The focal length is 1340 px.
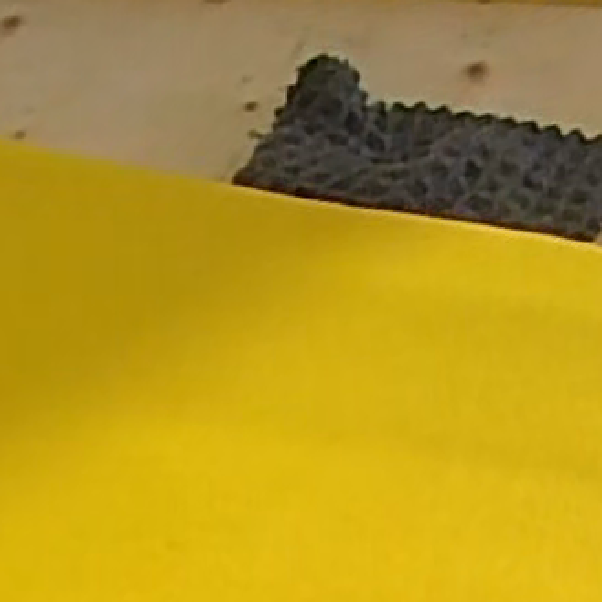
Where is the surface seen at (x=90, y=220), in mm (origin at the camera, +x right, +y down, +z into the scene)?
(-70, -27, 446)

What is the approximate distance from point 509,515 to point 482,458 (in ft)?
0.066

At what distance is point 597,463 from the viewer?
366mm

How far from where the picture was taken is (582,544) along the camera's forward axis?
0.347 metres

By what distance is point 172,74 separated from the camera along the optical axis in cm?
67.2

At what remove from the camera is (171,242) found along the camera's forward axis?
0.434 meters

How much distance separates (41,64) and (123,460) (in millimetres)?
368

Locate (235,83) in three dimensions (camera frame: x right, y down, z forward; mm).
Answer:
(-33, -109, 665)

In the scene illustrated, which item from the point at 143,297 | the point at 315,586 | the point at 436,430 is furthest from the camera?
the point at 143,297

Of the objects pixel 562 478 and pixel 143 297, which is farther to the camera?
pixel 143 297

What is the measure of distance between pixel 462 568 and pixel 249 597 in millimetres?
55

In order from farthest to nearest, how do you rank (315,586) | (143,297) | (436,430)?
(143,297) > (436,430) > (315,586)

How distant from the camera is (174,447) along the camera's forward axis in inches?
14.79

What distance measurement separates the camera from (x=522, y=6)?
2.277 feet

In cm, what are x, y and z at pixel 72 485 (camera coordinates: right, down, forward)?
(-6.3, 5.1, 37.1)

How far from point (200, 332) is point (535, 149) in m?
0.243

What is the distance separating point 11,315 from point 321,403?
0.108 meters

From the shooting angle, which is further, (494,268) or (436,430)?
(494,268)

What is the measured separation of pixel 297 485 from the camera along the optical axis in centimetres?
36.5

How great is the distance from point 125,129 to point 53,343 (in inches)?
10.29

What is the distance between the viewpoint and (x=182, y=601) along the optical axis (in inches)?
13.34

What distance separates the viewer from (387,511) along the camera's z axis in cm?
35.8
